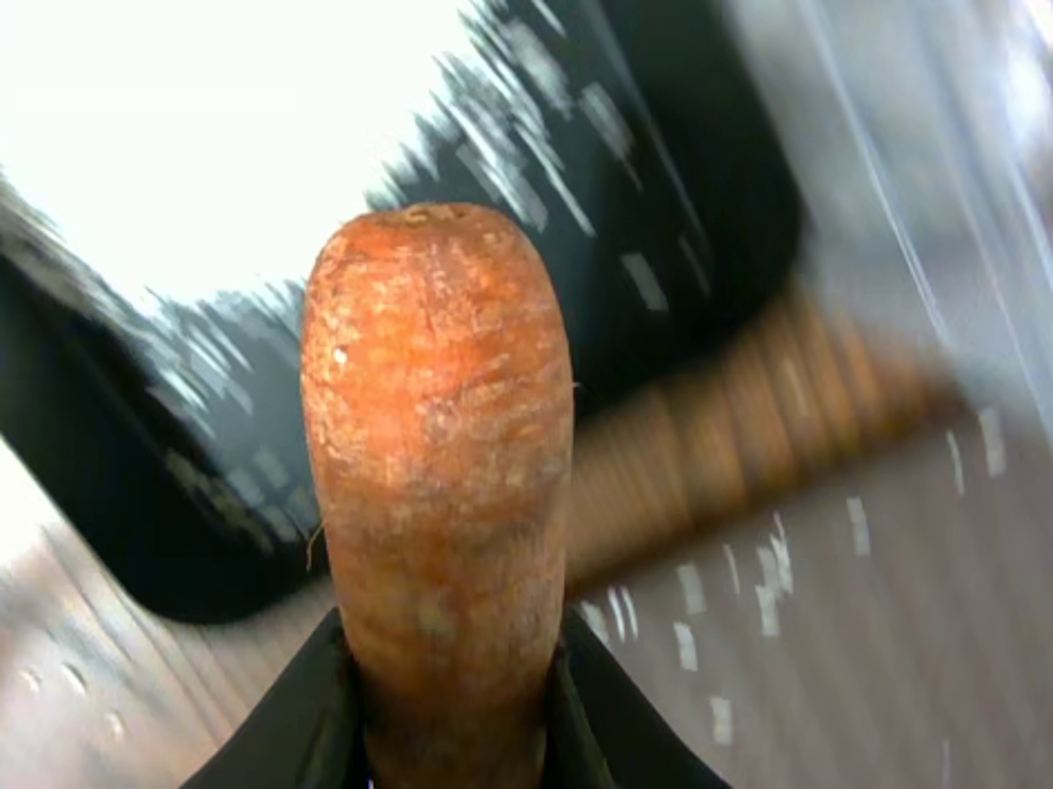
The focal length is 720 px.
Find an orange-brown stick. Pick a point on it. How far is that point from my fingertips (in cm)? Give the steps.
Where the fingertips would meet: at (435, 645), depth: about 9.5 cm
Orange-brown stick: at (434, 334), depth: about 6.5 cm
Ahead = object depth - fingertip depth = 6.5 - 9.5 = -3.0 cm
Right of the fingertips: about 0.0 cm
Down from the fingertips: about -3.9 cm
Straight-line distance = sqrt(ahead^2 + right^2 + down^2) = sqrt((-3.0)^2 + 0.0^2 + (-3.9)^2) = 4.9 cm
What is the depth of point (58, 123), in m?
0.184
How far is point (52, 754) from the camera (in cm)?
23.7
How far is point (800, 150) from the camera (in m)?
0.184
